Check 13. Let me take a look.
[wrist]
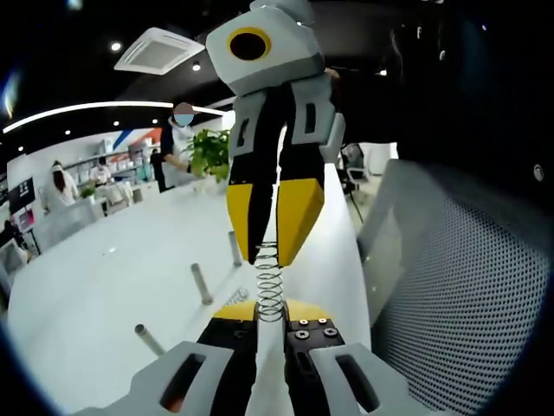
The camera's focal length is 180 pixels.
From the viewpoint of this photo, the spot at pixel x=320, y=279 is 23.8 centimeters away.
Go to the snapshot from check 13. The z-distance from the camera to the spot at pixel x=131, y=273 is 26.1 centimeters.
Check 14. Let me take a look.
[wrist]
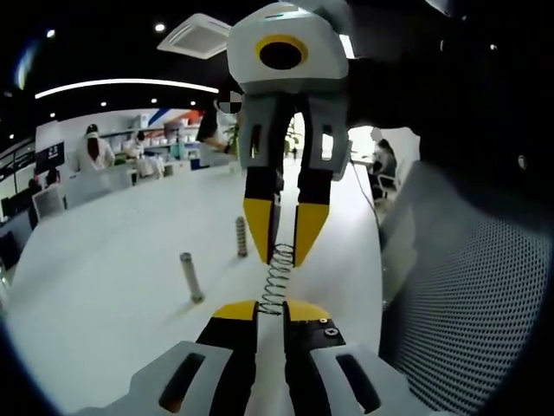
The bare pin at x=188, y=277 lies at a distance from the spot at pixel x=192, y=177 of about 99.1 centimeters.
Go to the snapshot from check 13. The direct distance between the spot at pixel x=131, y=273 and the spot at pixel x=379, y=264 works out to 43.7 centimeters.
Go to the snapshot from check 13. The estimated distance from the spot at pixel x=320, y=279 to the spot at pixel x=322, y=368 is 20.5 centimeters.
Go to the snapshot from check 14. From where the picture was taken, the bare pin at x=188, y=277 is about 16.0 centimeters away.
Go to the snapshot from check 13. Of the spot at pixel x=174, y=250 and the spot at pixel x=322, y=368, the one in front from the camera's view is the spot at pixel x=322, y=368.
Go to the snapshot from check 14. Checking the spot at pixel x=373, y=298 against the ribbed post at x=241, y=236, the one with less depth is the spot at pixel x=373, y=298.
